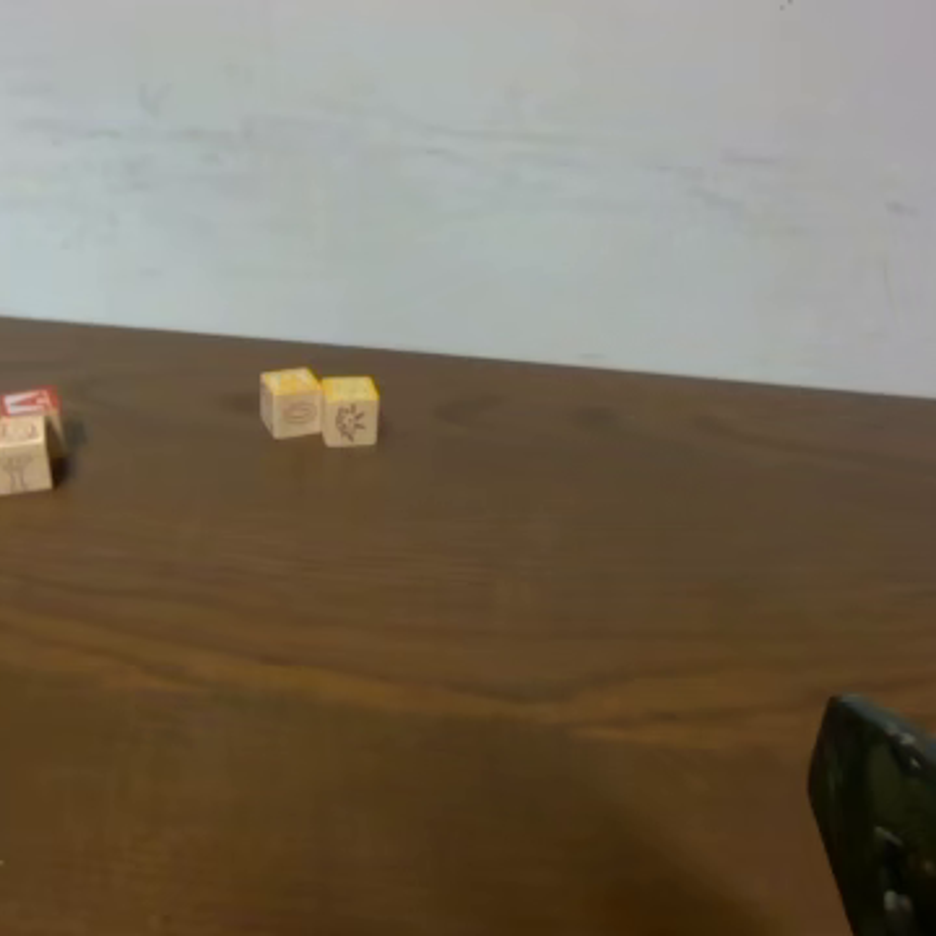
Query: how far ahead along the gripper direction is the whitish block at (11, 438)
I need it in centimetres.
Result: 31.0 cm
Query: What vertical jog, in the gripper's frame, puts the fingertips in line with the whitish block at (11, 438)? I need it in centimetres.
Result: 8.9 cm down
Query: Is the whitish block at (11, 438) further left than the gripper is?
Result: yes
